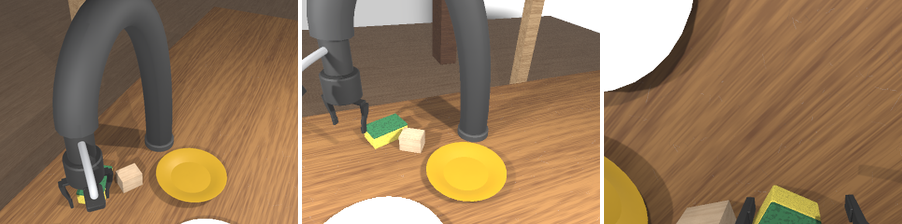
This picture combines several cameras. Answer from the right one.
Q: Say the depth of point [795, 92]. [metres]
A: Close to 0.231 metres.
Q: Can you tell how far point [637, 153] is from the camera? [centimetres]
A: I'd estimate 28.2 centimetres.
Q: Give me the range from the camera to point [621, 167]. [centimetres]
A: 29.0 centimetres from the camera.
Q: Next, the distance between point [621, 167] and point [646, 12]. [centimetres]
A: 17.9 centimetres or so.
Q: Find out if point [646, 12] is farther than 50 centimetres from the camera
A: no
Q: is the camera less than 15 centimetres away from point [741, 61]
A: no
